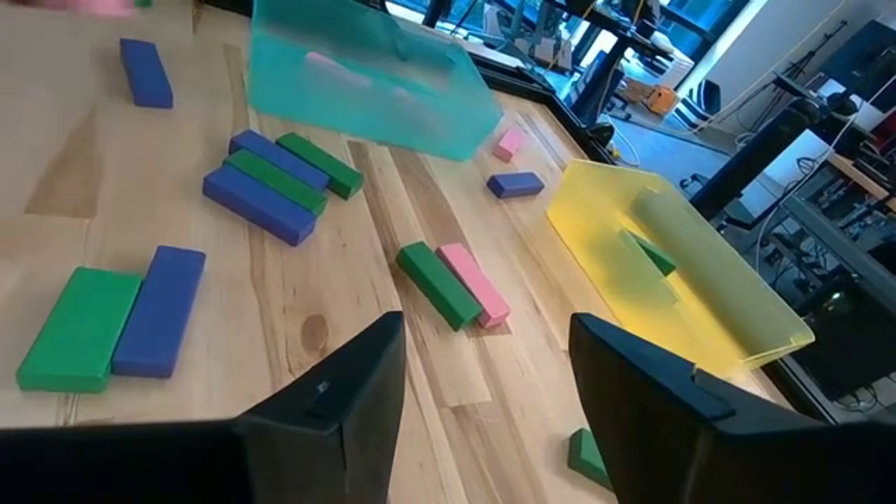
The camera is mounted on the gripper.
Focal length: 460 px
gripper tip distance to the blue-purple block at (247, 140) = 31.6 cm
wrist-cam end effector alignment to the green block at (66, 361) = 18.1 cm to the left; 5.8 cm down
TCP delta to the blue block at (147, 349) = 15.8 cm to the left; 6.3 cm down; 8.9 cm forward
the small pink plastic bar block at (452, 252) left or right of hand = left
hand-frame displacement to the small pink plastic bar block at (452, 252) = 1.4 cm to the left; 7.4 cm down; 25.0 cm forward
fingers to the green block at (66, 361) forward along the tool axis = 7.1 cm
